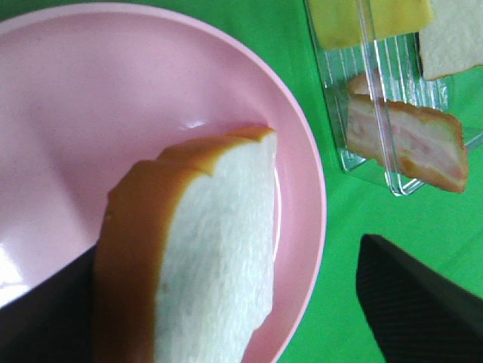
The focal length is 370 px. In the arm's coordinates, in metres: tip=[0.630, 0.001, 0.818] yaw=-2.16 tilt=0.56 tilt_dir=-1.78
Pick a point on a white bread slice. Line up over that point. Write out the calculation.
White bread slice: pixel (451, 49)
Going straight down, the gripper lands at: (155, 202)
Gap right in the image ≈ 0.214 m
Gap up in the image ≈ 0.092 m
Image right, in the arm's axes = (cos(yaw), sin(yaw)) = (cos(-2.16), sin(-2.16)) = (-0.556, -0.831)
Image up, in the arm's axes = (-sin(yaw), cos(yaw)) = (0.831, -0.556)
Move = gap right * image right + gap up * image up = 0.214 * (-0.556, -0.831) + 0.092 * (0.831, -0.556) = (-0.043, -0.229) m
Target = tip + move = (0.630, 0.001) + (-0.043, -0.229) = (0.587, -0.228) m
Distance to move = sqrt((-0.043)^2 + (-0.229)^2) = 0.233 m
Lined up before moving (within 0.02 m)? 0.233 >= 0.02, so no
